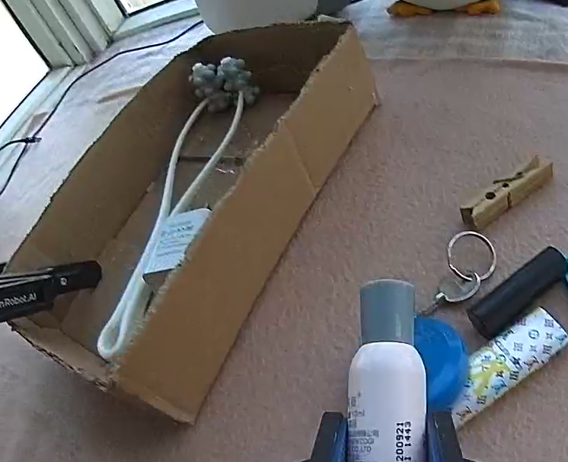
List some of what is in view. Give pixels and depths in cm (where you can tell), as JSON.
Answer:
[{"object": "blue round lid", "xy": [445, 354], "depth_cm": 17.3}, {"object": "patterned lighter", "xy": [508, 366], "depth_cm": 17.0}, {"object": "clothespin", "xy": [504, 190], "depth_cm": 22.3}, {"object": "black cylinder", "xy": [516, 290], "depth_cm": 18.5}, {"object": "small white bottle", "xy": [387, 424], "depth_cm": 9.8}, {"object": "ring", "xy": [467, 263]}]

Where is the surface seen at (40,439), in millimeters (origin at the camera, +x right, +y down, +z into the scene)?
(-173, 129, 268)

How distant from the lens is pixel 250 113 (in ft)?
1.205

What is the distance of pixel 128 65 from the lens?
614 millimetres

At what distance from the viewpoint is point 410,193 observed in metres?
0.261

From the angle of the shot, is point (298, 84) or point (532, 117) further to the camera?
point (298, 84)

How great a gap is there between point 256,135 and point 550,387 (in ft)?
0.851

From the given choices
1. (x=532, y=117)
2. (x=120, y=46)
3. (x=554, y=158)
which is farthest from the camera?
(x=120, y=46)

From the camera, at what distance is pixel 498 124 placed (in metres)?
0.270

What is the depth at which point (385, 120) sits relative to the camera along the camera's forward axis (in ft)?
1.019

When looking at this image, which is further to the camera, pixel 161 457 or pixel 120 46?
pixel 120 46

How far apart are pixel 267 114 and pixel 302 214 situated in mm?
119

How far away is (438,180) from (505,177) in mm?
42

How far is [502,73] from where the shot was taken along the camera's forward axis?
0.301m

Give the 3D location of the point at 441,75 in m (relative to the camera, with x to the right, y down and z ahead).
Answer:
(0.110, -0.119, 0.323)

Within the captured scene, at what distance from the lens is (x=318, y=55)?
32.3cm

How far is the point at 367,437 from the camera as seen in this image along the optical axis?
98 millimetres
